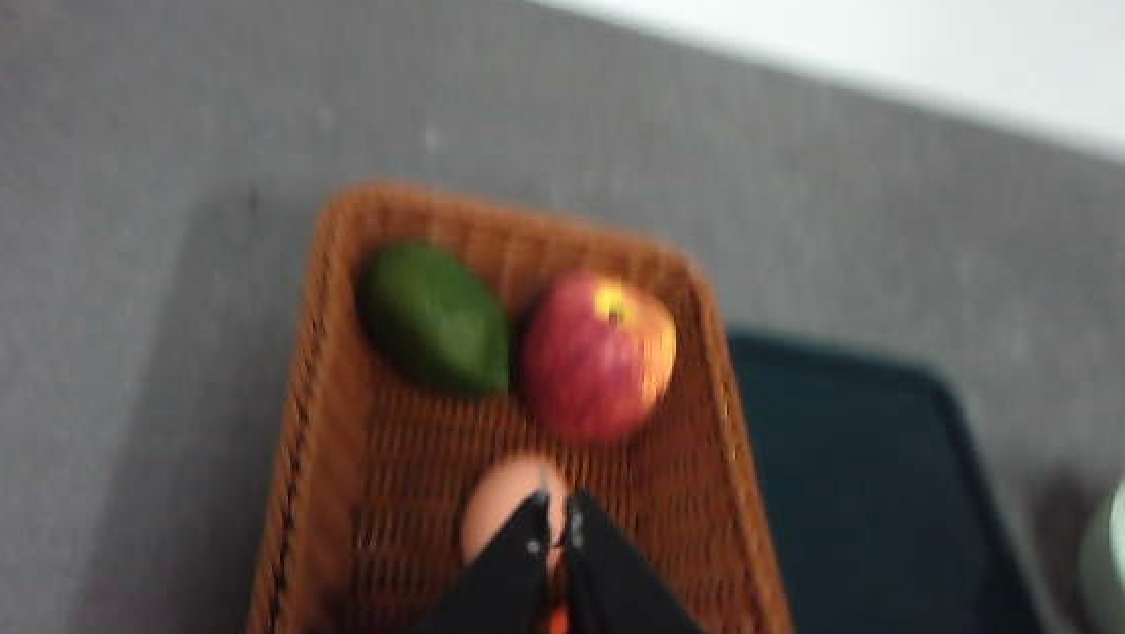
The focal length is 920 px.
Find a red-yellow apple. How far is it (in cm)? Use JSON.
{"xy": [602, 336], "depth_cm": 40.0}
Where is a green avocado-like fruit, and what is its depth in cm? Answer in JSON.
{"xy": [429, 311], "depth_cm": 40.3}
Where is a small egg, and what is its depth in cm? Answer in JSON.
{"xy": [520, 474], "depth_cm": 37.9}
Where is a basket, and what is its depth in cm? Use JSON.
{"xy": [380, 464], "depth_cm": 40.5}
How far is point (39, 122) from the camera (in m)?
0.474
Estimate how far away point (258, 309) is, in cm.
44.8
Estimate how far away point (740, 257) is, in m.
0.597
